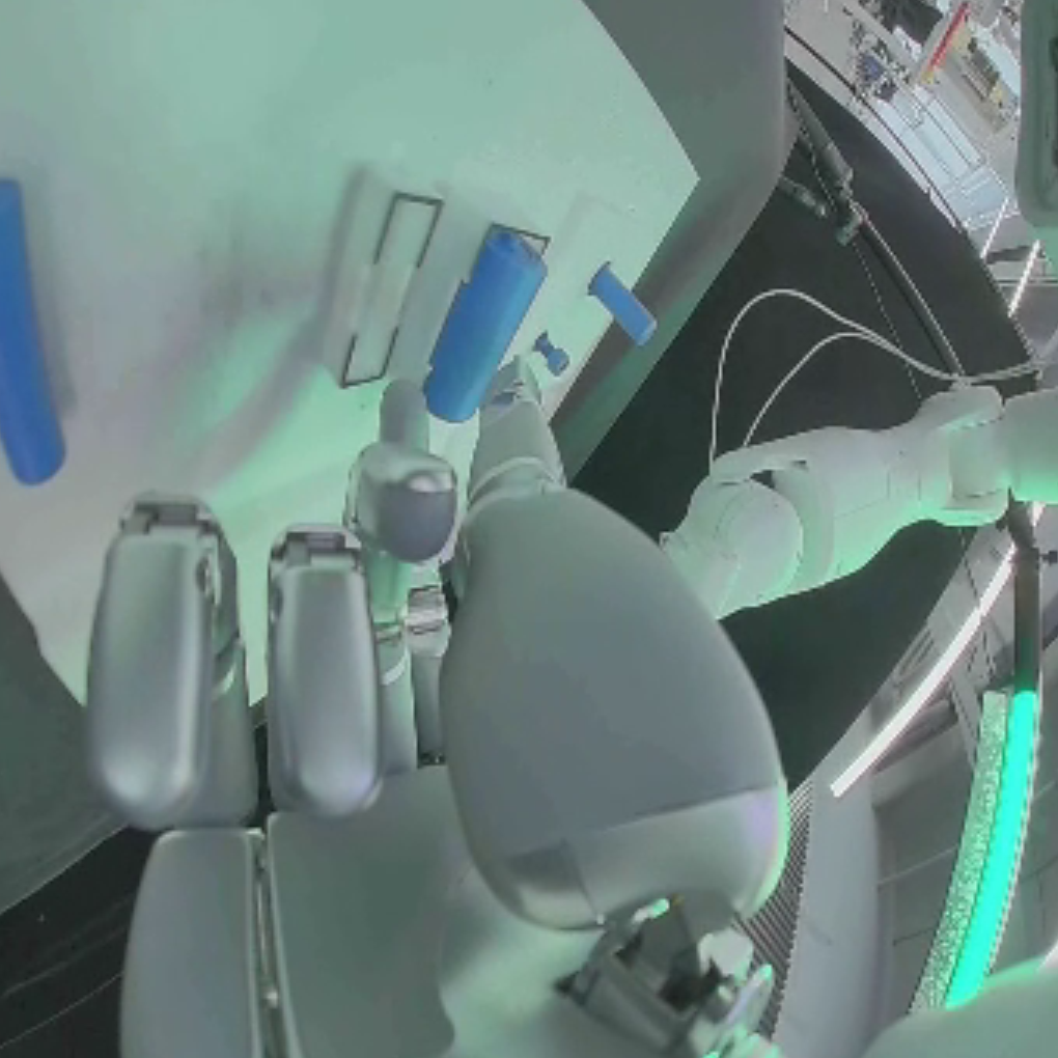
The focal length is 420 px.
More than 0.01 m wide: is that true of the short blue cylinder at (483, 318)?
yes
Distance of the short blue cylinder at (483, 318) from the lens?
About 13.9 cm.
